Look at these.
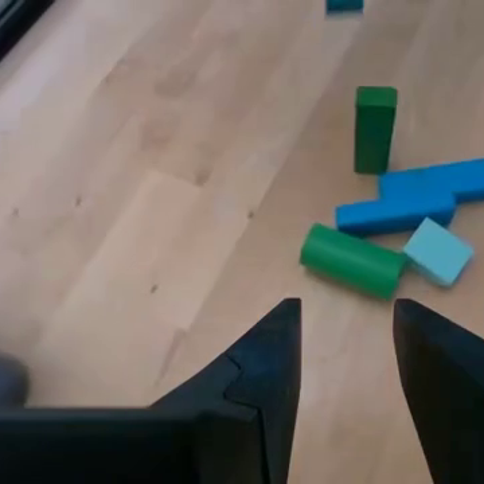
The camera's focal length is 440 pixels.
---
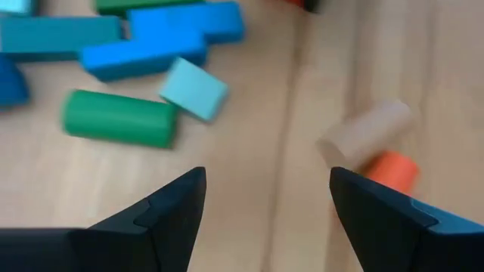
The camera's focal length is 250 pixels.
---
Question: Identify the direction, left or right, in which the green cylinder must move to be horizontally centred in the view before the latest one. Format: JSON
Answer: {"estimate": "left"}

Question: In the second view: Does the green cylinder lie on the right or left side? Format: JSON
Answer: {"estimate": "left"}

